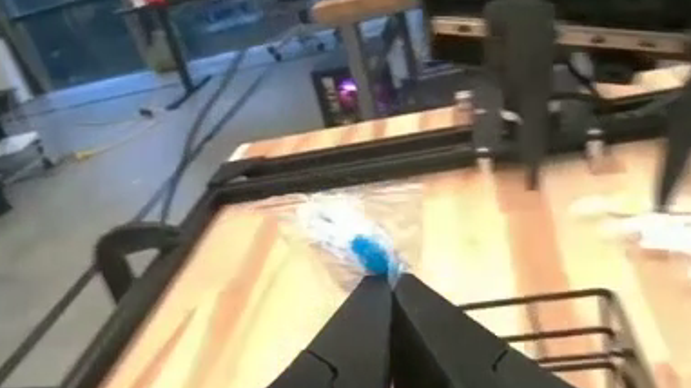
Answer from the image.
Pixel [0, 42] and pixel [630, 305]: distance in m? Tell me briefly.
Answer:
In the real scene, pixel [0, 42] and pixel [630, 305] are separated by 5.35 meters, point to point.
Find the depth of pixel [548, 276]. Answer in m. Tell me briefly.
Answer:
Measured from the camera, pixel [548, 276] is 0.44 meters away.
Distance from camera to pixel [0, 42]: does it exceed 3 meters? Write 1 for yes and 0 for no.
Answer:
1
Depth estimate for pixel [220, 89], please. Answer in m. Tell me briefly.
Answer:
From where the picture was taken, pixel [220, 89] is about 4.45 meters away.
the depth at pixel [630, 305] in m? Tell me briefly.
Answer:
Pixel [630, 305] is at a depth of 0.39 meters.
